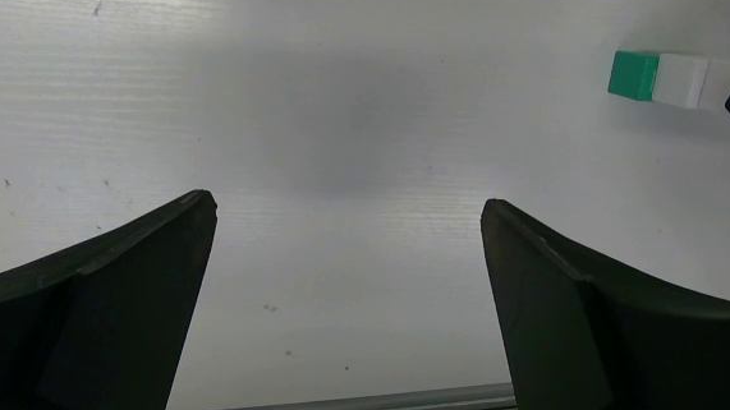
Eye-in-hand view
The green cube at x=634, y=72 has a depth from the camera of 33 centimeters.
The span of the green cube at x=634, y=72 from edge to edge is 3 centimeters.
